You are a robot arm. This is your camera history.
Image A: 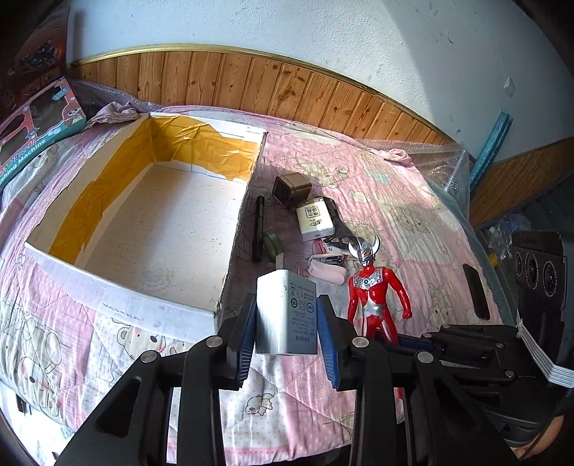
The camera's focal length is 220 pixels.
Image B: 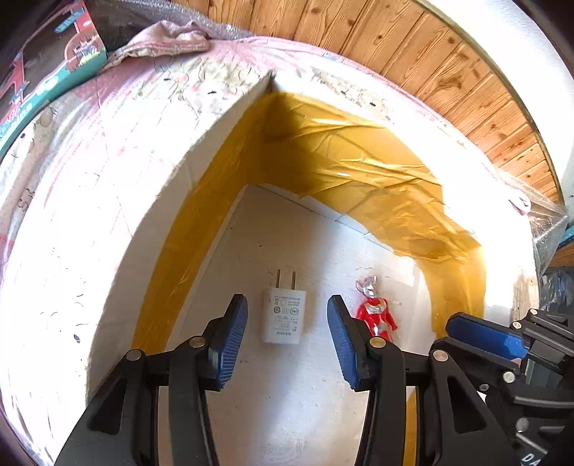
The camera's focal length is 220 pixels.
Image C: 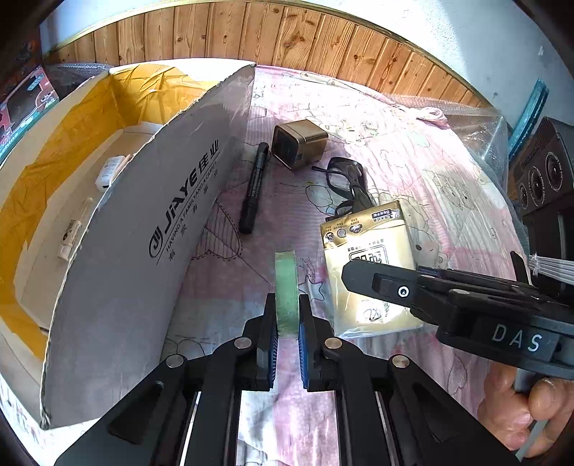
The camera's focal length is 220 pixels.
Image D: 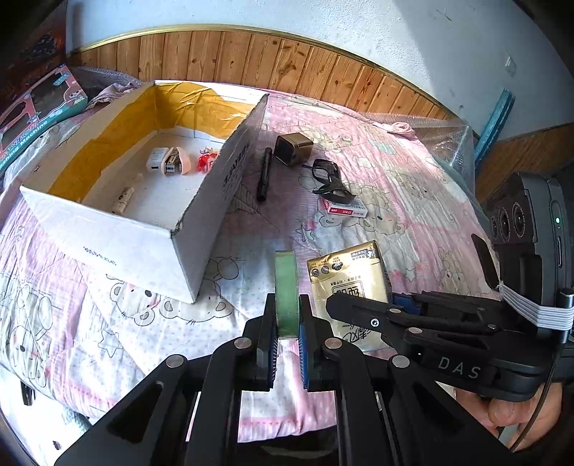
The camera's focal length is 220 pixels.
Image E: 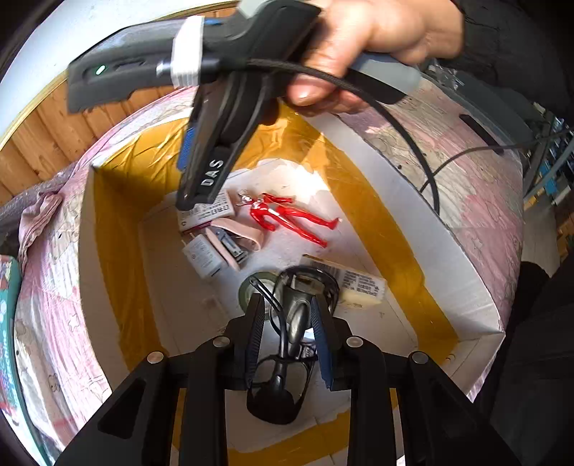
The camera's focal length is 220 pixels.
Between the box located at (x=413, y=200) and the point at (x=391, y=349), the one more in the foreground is the box located at (x=413, y=200).
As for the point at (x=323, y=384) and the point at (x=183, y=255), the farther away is the point at (x=183, y=255).
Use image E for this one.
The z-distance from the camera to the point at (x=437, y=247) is 5 inches.
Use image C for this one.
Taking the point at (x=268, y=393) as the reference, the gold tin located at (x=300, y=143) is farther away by 4 inches.
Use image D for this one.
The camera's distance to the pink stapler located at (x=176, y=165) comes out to 12 inches.
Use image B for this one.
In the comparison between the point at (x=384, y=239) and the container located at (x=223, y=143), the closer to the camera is the container located at (x=223, y=143).
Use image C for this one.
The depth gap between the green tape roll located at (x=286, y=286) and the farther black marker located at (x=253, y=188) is 5 inches.
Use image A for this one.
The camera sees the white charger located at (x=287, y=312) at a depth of 4 inches.
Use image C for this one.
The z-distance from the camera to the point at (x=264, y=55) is 16 inches.
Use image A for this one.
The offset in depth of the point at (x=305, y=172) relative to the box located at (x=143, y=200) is 7 inches.
